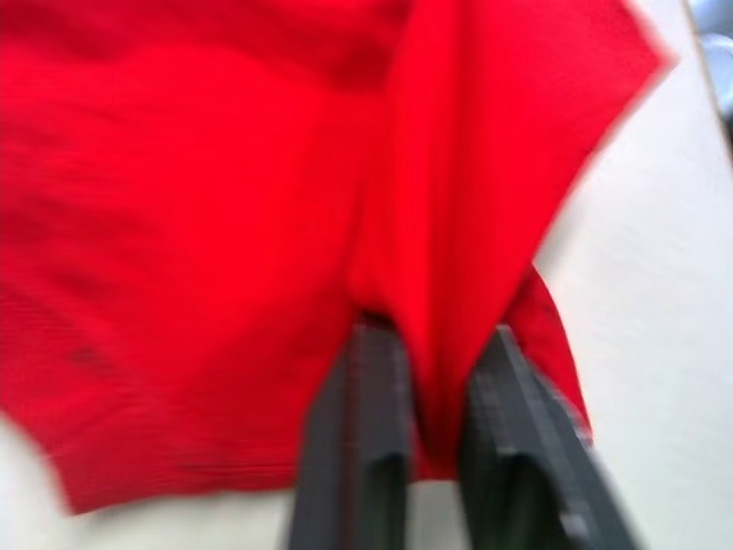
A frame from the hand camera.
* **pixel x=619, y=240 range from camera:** 12.3 centimetres
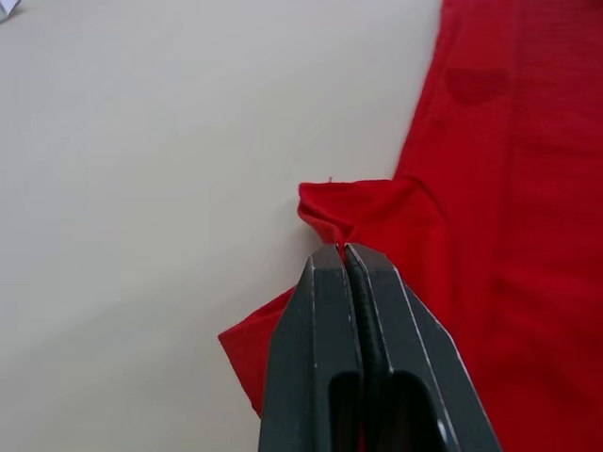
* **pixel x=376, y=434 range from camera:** 6.2 centimetres
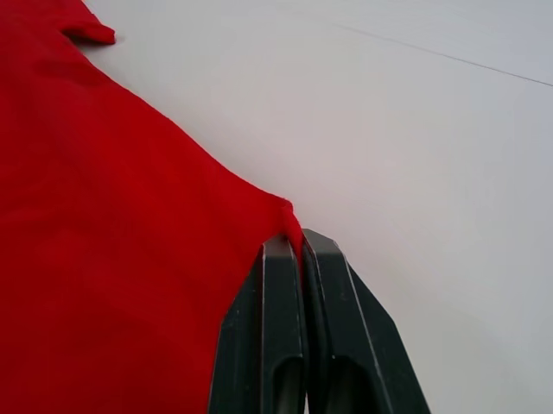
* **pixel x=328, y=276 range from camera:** 6.7 centimetres
